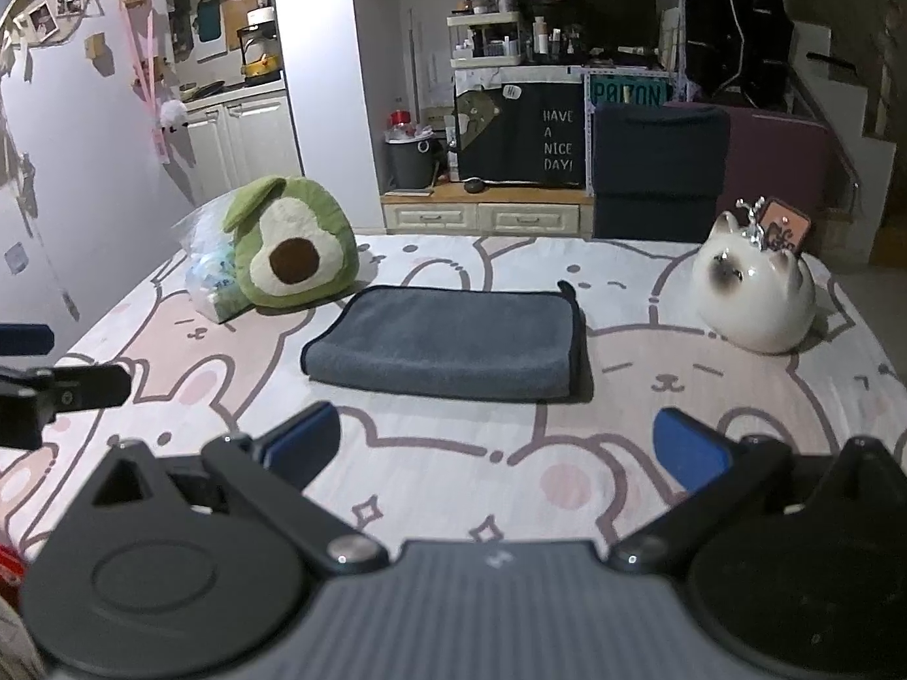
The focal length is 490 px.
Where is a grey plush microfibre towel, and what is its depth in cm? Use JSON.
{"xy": [424, 341], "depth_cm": 54.3}
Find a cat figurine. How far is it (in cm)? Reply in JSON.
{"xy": [754, 294], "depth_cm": 47.7}
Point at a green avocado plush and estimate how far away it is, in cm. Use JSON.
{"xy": [293, 235], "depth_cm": 61.1}
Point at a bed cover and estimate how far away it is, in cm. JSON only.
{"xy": [417, 468], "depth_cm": 40.9}
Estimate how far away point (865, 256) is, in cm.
203.7
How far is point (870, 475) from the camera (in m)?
0.07
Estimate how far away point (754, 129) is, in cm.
162.7
